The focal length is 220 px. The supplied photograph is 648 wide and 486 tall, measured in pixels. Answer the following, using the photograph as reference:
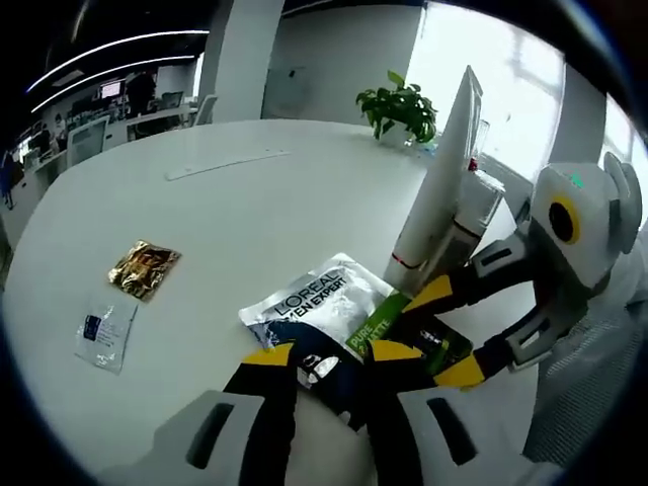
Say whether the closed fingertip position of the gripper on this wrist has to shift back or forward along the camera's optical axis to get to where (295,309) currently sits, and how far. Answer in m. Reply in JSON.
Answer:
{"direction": "forward", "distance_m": 0.026}

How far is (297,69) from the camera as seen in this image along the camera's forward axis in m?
2.346

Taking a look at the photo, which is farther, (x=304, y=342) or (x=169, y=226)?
(x=169, y=226)

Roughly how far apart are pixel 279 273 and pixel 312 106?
3024 mm

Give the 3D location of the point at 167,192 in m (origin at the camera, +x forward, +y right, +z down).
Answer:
(0.247, -0.239, -0.075)

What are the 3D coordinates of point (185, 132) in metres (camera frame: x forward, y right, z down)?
(0.574, -0.518, -0.402)

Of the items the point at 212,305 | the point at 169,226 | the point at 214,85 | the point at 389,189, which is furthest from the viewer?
the point at 214,85

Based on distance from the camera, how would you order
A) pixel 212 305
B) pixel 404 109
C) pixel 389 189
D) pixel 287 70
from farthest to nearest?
1. pixel 287 70
2. pixel 404 109
3. pixel 389 189
4. pixel 212 305

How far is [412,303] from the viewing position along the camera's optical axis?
0.509ft

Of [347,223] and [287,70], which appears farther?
[287,70]

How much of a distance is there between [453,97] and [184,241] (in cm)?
252.2

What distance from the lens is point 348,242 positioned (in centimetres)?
23.5

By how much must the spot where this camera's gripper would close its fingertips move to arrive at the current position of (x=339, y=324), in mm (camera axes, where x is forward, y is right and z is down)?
(24, 11, 9)

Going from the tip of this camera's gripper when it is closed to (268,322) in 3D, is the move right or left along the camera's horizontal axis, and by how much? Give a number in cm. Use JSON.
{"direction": "left", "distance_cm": 3.8}

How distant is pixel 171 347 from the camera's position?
10.4 centimetres

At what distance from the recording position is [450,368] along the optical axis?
0.103 meters

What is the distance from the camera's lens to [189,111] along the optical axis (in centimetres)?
157.6

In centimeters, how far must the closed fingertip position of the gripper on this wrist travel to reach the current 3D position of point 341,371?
3.3

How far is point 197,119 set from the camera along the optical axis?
123.0cm

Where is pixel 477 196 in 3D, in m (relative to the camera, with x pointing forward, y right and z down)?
(0.124, 0.106, -0.033)

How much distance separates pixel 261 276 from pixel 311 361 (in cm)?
8.4

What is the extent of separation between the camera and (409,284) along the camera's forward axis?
18.0 centimetres

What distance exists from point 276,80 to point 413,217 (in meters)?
3.622

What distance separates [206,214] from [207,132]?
0.567 meters

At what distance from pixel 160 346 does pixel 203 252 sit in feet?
0.328

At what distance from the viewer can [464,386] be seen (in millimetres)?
88

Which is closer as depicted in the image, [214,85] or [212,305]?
[212,305]
